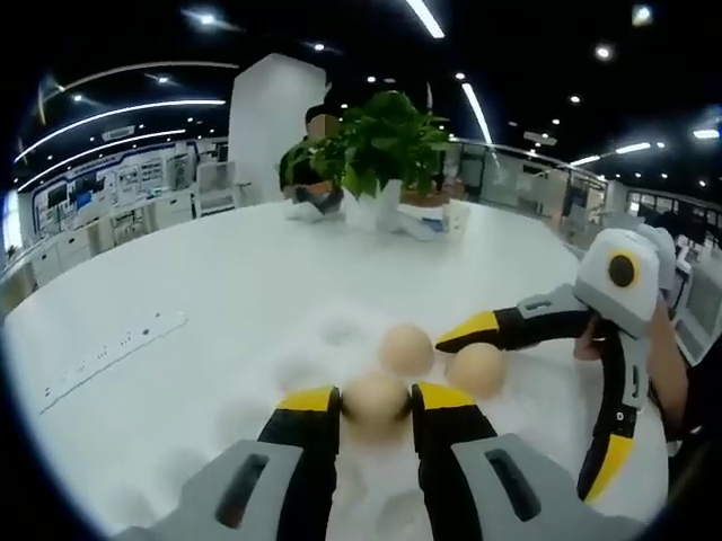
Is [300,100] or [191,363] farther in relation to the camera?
[300,100]

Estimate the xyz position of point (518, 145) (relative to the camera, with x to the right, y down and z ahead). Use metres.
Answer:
(3.302, -2.882, 4.013)

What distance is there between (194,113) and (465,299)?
5.294 metres

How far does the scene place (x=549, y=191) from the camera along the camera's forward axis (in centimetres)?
412.2

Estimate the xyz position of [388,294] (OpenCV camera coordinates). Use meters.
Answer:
(0.024, 0.025, 0.307)

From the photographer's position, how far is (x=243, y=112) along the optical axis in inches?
96.77

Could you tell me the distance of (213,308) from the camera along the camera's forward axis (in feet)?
0.805

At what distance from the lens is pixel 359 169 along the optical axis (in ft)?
1.477

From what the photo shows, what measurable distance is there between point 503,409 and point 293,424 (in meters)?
0.128

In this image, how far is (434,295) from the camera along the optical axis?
31.3 centimetres

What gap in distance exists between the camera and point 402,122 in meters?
0.426

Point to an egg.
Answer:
(376,399)

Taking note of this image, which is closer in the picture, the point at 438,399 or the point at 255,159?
the point at 438,399

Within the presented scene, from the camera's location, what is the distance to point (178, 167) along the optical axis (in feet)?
6.642

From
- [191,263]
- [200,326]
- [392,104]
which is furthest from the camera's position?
[392,104]

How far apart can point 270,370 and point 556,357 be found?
0.240 metres

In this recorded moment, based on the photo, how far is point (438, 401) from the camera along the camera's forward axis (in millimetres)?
84

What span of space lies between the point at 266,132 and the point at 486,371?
327.7 centimetres
